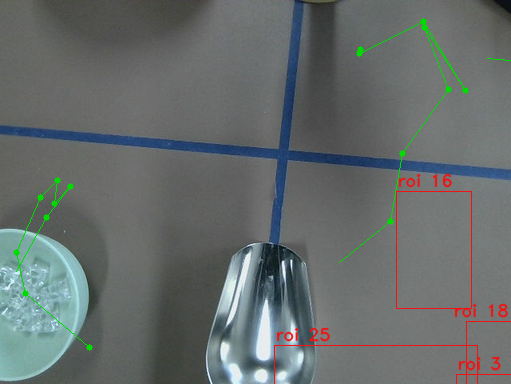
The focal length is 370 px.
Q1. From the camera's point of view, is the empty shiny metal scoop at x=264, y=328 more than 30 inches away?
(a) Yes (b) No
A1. b

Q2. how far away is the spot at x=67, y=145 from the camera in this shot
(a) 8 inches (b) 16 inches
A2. b

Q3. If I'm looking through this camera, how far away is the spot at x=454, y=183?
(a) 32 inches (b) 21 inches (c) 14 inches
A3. c

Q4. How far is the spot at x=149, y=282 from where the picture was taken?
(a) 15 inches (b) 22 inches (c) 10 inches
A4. a

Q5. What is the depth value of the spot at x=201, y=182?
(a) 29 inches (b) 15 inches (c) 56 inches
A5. b

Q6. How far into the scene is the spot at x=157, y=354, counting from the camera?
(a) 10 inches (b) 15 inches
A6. b

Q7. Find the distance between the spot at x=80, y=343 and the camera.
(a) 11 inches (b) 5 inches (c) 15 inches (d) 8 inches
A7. c

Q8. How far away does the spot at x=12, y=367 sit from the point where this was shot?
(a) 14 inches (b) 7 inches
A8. a

